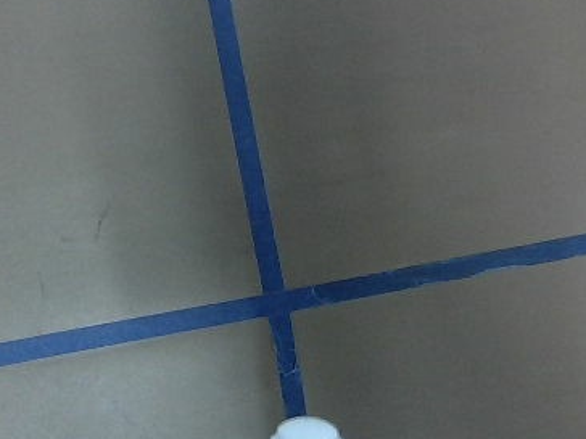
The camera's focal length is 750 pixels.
<question>Camera distance of pixel (15,86)?</question>
<answer>0.320m</answer>
<question>0.6m: is pixel (449,53) farther than that from the camera? (Y/N)</question>
<answer>N</answer>
<question>is the camera less than 0.2m away from pixel (557,86)
(Y/N)</question>
<answer>N</answer>
<question>Looking at this photo, what's the depth of pixel (224,349)?</question>
<answer>0.334m</answer>
<question>Where along the depth axis is pixel (87,143), counting from the camera?</question>
<answer>0.325m</answer>
<question>Find the depth of pixel (129,402).</question>
<answer>0.326m</answer>
<question>Let me check the distance from pixel (224,349) to pixel (557,86).</question>
<answer>0.201m</answer>
